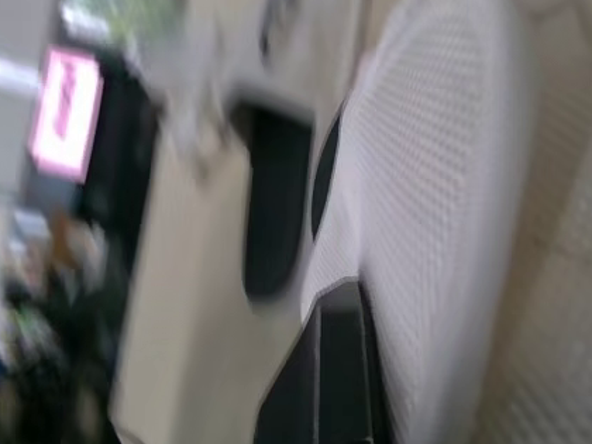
depth to pixel 269,97:
304 mm
pixel 260,71 camera range:
307 mm
sensor-to-pixel 371,347 distance:
65 mm
pixel 322,307 depth:
72 mm
distance pixel 260,71 to pixel 322,307:
253 mm
pixel 269,97 distance from pixel 371,347:
254 mm
